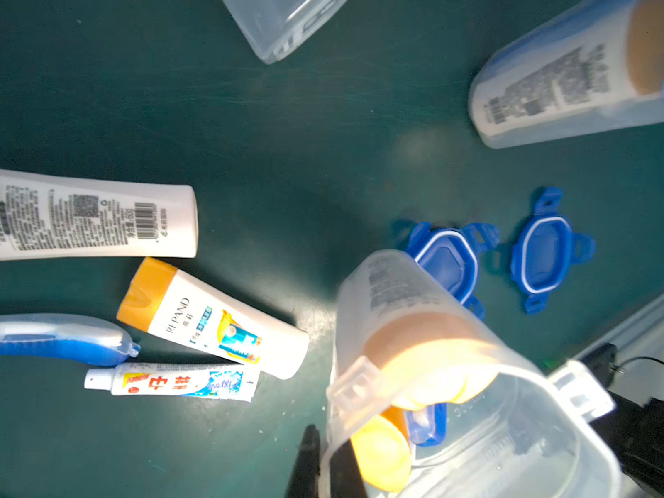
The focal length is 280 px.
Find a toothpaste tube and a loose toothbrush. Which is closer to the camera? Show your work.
Toothpaste tube: at (175, 381), depth ≈ 18.6 cm
Loose toothbrush: at (28, 338), depth ≈ 15.3 cm
Depths: 15.3 < 18.6
Answer: loose toothbrush
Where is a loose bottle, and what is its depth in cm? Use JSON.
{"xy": [213, 318], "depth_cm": 17.7}
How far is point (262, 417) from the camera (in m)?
0.233
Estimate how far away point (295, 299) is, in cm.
21.9
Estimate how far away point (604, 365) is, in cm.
39.8
